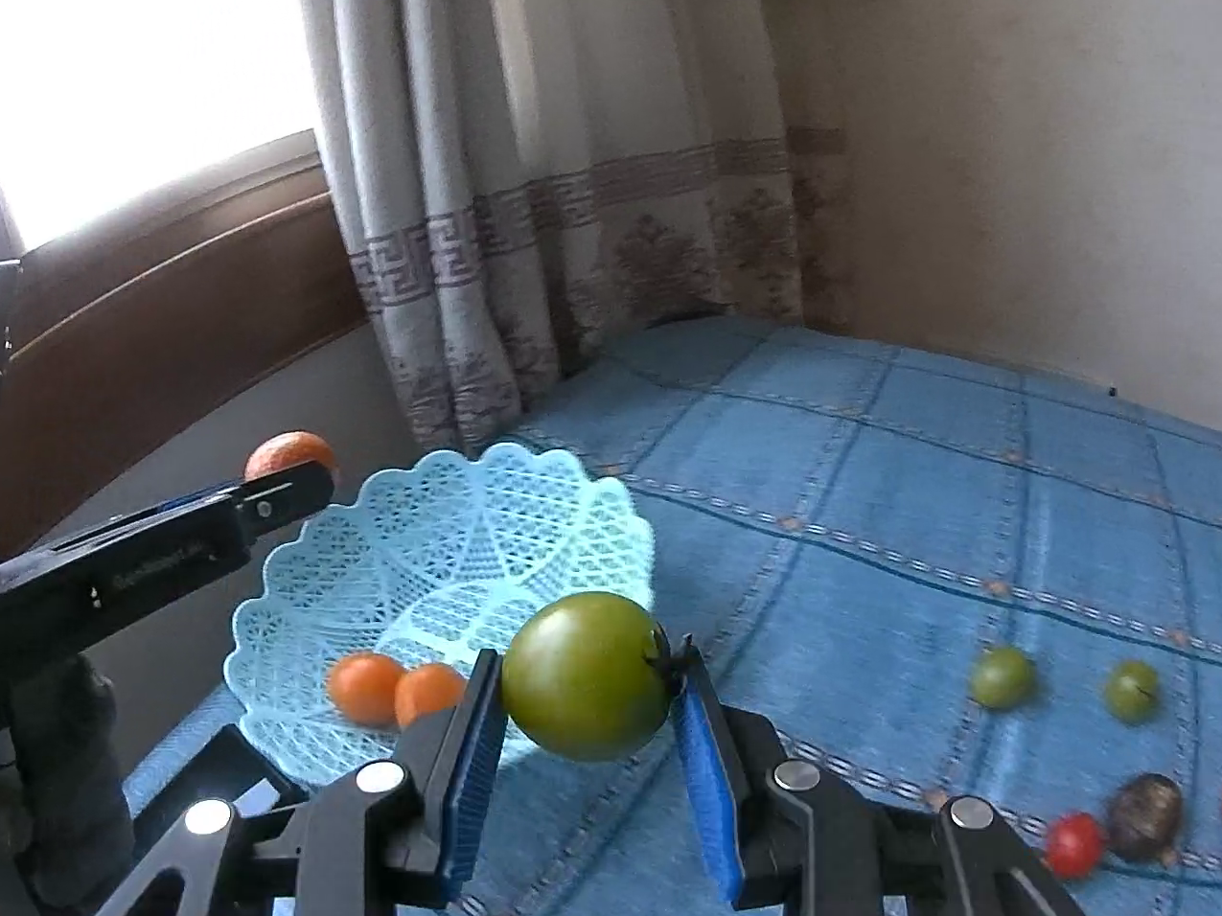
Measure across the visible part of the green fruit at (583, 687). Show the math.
Actual size ≈ 3.1 cm
Endpoints: (567, 597), (596, 760)
Size in the image = sqrt((596 - 567)^2 + (760 - 597)^2) = 166 px
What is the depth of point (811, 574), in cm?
30.0
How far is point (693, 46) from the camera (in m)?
0.534
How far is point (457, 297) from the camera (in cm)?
36.7
